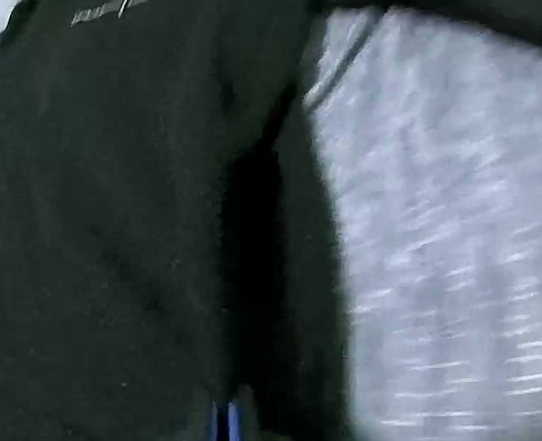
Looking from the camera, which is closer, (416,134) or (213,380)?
(213,380)

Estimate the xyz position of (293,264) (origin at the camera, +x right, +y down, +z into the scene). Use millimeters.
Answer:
(9, 17, 168)

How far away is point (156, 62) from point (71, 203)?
0.325 feet

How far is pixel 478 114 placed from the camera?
17.6 centimetres

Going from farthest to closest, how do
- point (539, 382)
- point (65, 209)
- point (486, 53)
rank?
1. point (65, 209)
2. point (486, 53)
3. point (539, 382)

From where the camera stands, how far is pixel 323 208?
0.589 feet

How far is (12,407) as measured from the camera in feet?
0.59

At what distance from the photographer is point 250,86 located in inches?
8.36

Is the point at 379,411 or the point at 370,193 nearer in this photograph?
the point at 379,411

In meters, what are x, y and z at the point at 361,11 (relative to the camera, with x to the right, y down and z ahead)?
(0.053, -0.118, 0.224)

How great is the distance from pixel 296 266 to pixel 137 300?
0.07 metres

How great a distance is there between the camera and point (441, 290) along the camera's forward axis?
148 mm

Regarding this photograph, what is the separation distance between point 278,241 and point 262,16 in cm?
13.9

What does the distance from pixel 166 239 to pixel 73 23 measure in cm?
24.4

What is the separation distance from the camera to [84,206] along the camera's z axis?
0.22m

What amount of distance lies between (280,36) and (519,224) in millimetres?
154

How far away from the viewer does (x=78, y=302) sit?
195 mm

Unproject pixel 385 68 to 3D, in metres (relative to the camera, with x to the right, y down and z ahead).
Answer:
(0.057, -0.076, 0.204)

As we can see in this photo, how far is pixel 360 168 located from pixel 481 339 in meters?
0.09

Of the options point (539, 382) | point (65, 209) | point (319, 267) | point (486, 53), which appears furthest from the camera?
point (65, 209)

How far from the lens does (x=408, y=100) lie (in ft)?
0.63

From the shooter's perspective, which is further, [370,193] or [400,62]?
[400,62]

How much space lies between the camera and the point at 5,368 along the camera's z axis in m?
0.19
